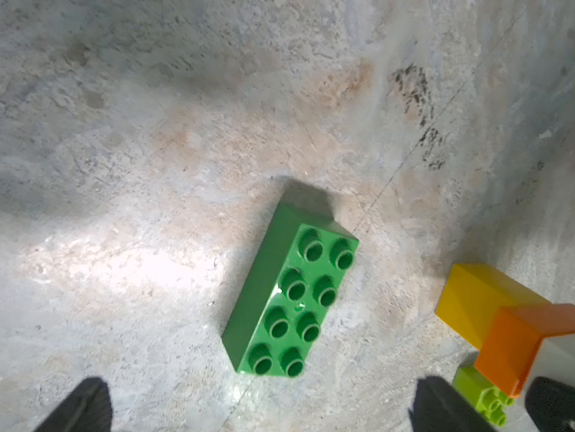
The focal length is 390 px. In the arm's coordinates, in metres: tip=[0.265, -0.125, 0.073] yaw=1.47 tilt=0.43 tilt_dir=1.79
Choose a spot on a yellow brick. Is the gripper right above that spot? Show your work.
Yellow brick: pixel (481, 289)
Spot straight below the gripper: (194, 254)
Offset right in the image ≈ 0.144 m
Offset up in the image ≈ -0.043 m
Image right, in the arm's axes = (cos(yaw), sin(yaw)) = (cos(1.47), sin(1.47)) = (0.101, 0.995)
Image up, in the arm's axes = (-sin(yaw), cos(yaw)) = (-0.995, 0.101)
Move = offset right * image right + offset up * image up = 0.144 * (0.101, 0.995) + (-0.043) * (-0.995, 0.101) = (0.057, 0.139) m
Goal = tip + move = (0.265, -0.125) + (0.057, 0.139) = (0.322, 0.014) m
Length of the move = sqrt(0.057^2 + 0.139^2) = 0.150 m
Lined up (within 0.02 m)? 0.150 >= 0.02, so no
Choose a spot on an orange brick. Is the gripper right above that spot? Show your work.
Orange brick: pixel (524, 326)
Spot straight below the gripper: (194, 254)
Offset right in the image ≈ 0.130 m
Offset up in the image ≈ -0.037 m
Image right, in the arm's axes = (cos(yaw), sin(yaw)) = (cos(1.47), sin(1.47)) = (0.101, 0.995)
Image up, in the arm's axes = (-sin(yaw), cos(yaw)) = (-0.995, 0.101)
Move = offset right * image right + offset up * image up = 0.130 * (0.101, 0.995) + (-0.037) * (-0.995, 0.101) = (0.050, 0.126) m
Goal = tip + move = (0.265, -0.125) + (0.050, 0.126) = (0.315, 0.001) m
Length of the move = sqrt(0.050^2 + 0.126^2) = 0.136 m
Lined up (within 0.02 m)? 0.136 >= 0.02, so no
